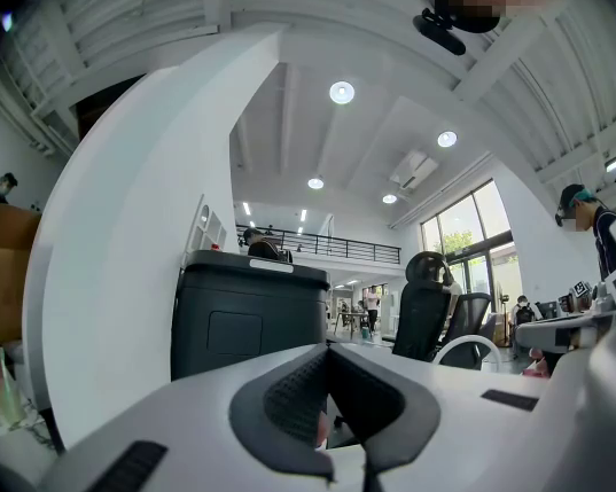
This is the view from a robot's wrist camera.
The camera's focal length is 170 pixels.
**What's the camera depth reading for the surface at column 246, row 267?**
Around 0.46m.

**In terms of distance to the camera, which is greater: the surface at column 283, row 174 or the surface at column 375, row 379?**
The surface at column 283, row 174.

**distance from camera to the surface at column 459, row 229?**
Around 4.13m.

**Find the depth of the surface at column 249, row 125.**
Around 4.47m.

